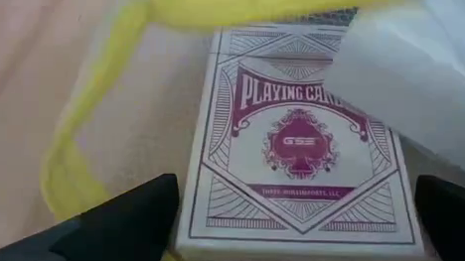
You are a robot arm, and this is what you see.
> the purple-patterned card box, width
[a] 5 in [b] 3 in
[b] 3 in
